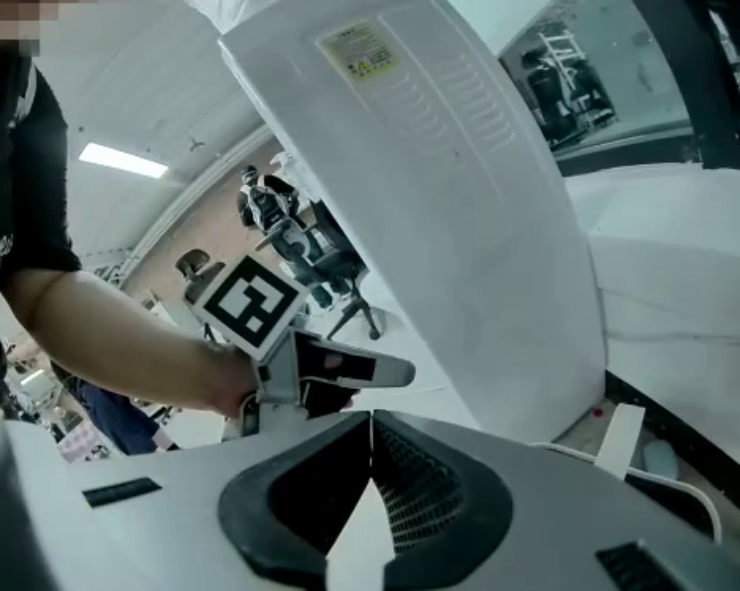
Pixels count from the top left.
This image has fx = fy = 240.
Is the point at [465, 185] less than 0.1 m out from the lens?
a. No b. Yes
a
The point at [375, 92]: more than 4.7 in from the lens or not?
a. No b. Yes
b
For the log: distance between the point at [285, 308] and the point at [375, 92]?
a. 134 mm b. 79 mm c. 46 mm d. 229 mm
d
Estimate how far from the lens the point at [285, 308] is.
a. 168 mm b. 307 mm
a
